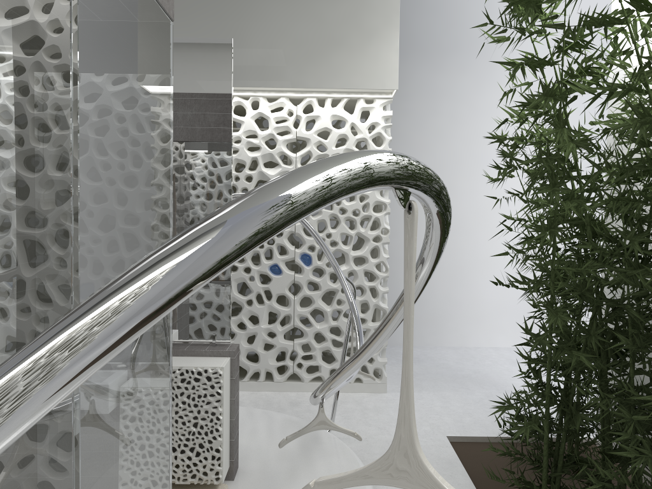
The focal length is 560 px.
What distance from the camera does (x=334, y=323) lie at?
236 inches

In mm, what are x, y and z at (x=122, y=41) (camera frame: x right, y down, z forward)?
(-550, -548, 1527)

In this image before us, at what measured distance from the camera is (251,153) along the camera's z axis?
5.93 m

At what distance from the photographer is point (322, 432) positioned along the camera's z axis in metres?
4.49

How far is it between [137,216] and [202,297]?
6.89ft

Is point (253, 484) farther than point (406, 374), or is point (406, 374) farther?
point (253, 484)

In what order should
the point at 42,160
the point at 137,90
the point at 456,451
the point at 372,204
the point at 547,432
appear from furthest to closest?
the point at 372,204 > the point at 456,451 > the point at 547,432 > the point at 137,90 > the point at 42,160

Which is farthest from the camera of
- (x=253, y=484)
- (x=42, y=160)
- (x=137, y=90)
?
(x=253, y=484)

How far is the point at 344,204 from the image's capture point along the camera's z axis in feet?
19.5

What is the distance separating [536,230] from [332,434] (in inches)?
97.1

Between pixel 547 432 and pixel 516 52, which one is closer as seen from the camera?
pixel 547 432

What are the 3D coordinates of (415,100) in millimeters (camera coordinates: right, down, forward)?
(1289, -2069, 8135)

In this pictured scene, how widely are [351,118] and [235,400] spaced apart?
3346 millimetres

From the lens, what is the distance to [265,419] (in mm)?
4767

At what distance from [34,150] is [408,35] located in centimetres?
759

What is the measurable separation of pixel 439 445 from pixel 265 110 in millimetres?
3640

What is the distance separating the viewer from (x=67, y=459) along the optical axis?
130 centimetres

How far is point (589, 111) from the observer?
8151 millimetres

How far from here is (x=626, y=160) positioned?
245 cm

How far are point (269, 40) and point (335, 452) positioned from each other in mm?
3784

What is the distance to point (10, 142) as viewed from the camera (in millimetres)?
1263

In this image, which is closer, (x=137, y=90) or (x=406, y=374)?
(x=406, y=374)

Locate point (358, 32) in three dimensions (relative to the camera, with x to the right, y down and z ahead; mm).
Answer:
(317, -2051, 5454)
